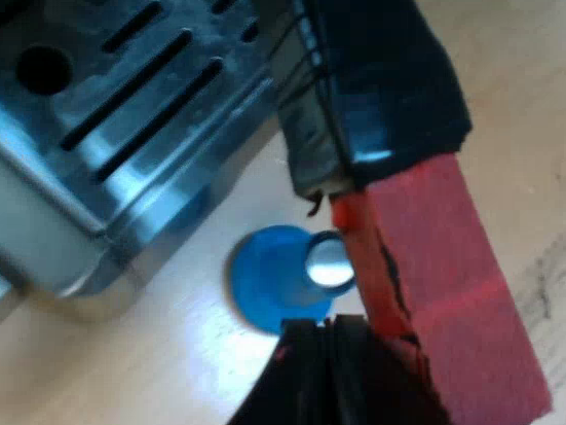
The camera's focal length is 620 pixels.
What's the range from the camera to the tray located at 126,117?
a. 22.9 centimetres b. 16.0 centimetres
a
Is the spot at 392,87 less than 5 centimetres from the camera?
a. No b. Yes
a
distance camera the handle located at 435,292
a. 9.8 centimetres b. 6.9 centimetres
a
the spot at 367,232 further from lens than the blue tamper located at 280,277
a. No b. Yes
a
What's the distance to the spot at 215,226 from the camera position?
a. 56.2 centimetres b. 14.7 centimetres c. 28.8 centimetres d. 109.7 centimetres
c
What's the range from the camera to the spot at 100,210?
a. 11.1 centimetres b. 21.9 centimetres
b
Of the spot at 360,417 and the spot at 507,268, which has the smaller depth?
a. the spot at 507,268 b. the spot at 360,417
b
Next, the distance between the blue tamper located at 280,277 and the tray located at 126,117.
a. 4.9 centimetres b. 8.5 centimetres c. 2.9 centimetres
b
